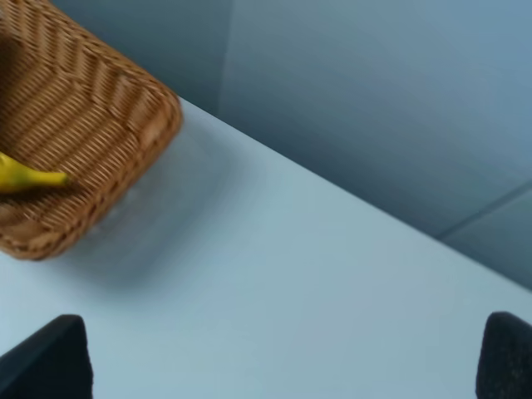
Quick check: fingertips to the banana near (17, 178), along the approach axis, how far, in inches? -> 13.6
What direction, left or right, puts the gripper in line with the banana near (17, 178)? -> left
